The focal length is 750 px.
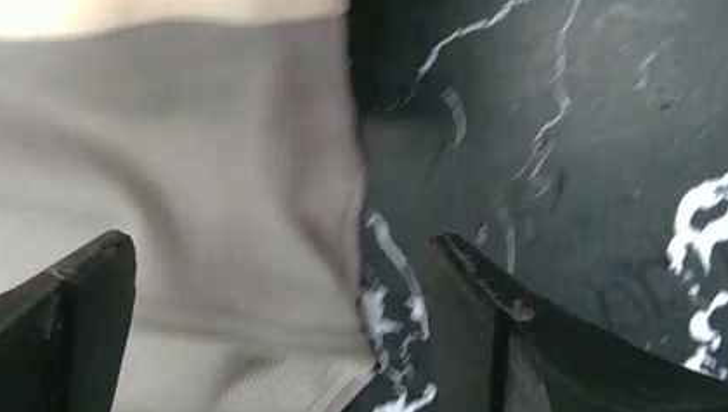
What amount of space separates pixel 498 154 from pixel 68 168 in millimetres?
113

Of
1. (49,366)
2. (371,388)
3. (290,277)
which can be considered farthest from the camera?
(371,388)

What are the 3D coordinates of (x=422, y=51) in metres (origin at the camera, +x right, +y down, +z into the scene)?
(0.014, -0.038, 0.183)

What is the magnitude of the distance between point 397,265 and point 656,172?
0.072 m

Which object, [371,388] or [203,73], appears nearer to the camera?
[203,73]

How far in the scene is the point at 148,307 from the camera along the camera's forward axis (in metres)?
0.209

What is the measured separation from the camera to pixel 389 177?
201 millimetres

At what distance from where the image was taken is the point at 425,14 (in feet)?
0.586

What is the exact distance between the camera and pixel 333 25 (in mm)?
178

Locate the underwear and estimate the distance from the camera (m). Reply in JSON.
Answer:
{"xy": [14, 135], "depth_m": 0.192}

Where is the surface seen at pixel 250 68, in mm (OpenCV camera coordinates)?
(-28, -34, 181)

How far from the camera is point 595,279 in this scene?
21.2 centimetres

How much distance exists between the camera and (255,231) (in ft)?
0.649

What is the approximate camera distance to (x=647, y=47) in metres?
0.179

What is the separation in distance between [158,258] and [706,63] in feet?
0.480

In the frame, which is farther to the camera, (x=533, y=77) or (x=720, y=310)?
(x=720, y=310)

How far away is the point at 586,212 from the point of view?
0.662 feet

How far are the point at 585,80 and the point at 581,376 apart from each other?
0.120 m
